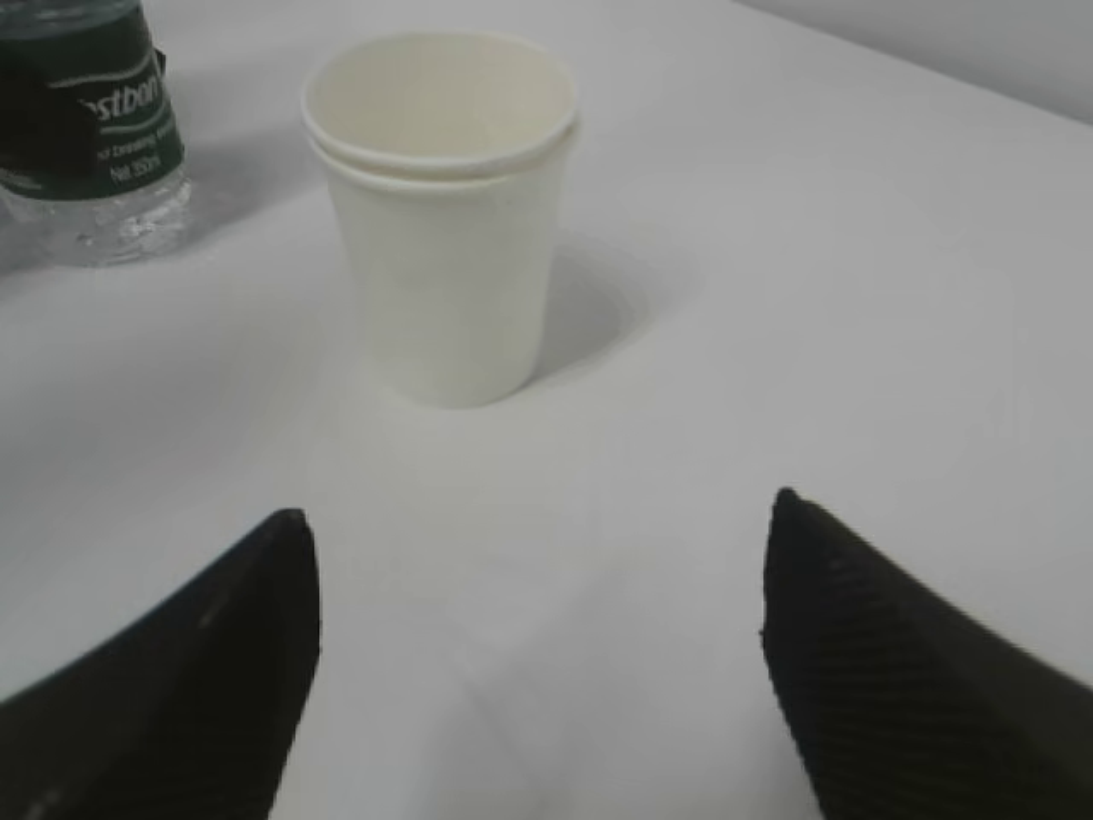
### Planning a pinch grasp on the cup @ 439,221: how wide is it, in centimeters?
Roughly 5.8 centimeters.

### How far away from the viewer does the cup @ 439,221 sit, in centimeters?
It's 20.0 centimeters away.

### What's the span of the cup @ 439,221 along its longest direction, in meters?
Roughly 0.105 meters.

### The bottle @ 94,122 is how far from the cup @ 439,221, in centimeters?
About 14.1 centimeters, straight-line.

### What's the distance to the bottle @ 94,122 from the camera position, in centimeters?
The camera is 26.6 centimeters from the bottle @ 94,122.

